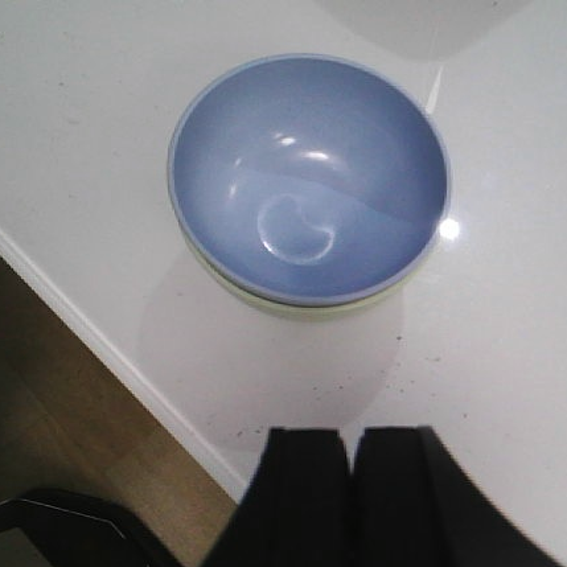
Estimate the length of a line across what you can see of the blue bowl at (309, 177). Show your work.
Physical size ≈ 13.4 cm
Opposite edges: (169, 181), (447, 181)
Apparent size = 447 − 169 = 278 px
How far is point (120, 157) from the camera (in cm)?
39.4
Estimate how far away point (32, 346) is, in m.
1.102
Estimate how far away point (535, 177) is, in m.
0.406
